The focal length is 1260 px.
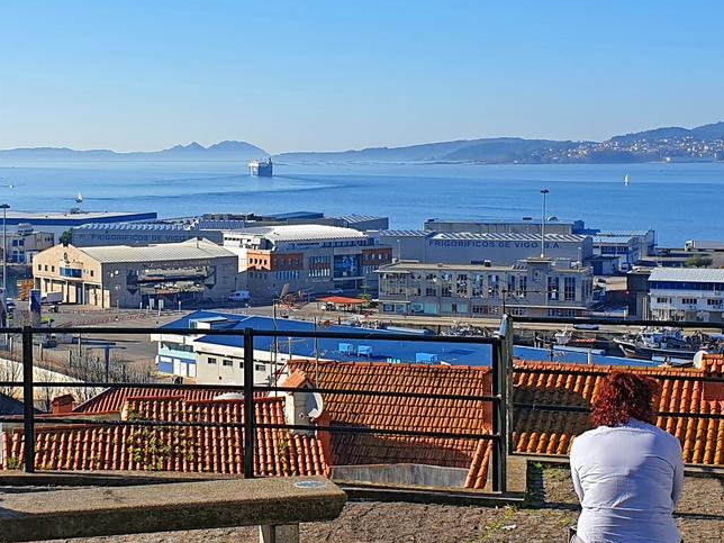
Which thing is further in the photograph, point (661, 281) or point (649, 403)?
point (661, 281)

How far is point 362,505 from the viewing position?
6.25 meters

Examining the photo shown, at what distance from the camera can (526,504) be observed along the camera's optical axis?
642 centimetres

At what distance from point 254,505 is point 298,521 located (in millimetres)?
190

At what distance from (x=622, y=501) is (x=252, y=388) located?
2795mm

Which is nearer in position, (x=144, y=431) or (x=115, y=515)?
(x=115, y=515)

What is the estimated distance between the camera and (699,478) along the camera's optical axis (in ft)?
23.2

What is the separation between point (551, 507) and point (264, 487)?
2.03m

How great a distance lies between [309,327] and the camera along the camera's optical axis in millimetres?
49499

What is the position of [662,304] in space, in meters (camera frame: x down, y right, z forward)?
(1.62, 14.84, 63.79)

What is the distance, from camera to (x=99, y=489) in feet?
16.6

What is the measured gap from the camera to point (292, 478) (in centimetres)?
515

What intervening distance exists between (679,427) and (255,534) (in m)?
6.08

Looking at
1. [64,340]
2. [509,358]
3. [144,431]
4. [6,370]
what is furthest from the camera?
[64,340]

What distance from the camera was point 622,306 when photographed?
77.1 m

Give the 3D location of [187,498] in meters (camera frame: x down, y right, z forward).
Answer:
(0.87, -0.67, 4.78)

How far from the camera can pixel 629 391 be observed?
4.02m

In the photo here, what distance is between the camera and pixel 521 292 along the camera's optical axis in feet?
233

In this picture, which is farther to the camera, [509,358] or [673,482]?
[509,358]

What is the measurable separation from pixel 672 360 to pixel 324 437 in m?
26.8

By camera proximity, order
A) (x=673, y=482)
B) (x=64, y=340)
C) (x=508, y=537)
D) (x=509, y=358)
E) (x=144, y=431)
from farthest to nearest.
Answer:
(x=64, y=340) > (x=144, y=431) > (x=509, y=358) > (x=508, y=537) > (x=673, y=482)

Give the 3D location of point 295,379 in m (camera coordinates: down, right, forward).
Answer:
(1.48, -0.92, 17.25)

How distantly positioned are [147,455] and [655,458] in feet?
21.5
